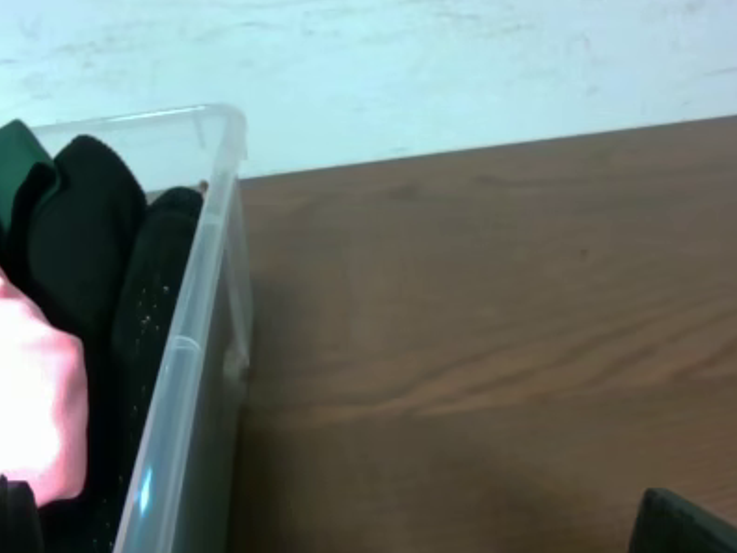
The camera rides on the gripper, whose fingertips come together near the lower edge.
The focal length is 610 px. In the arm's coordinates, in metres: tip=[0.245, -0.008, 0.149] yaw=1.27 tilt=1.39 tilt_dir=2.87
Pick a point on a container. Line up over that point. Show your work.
Container: at (179, 146)
Spot straight below the gripper: below the picture
Offset right in the picture ≈ -0.105 m
Offset up in the picture ≈ 0.311 m
Picture right, in the arm's axes = (cos(yaw), sin(yaw)) = (cos(1.27), sin(1.27)) = (0.296, 0.955)
Picture up, in the arm's axes = (-sin(yaw), cos(yaw)) = (-0.955, 0.296)
Move = offset right · picture right + offset up · picture up = -0.105 · (0.296, 0.955) + 0.311 · (-0.955, 0.296) = (-0.328, -0.008) m
New position = tip + move = (0.245, -0.008) + (-0.328, -0.008) = (-0.083, -0.016) m
Distance to move = √((-0.328)² + (-0.008)²) = 0.328 m
Lined up before moving (within 0.02 m)? 0.328 ≥ 0.02, so no
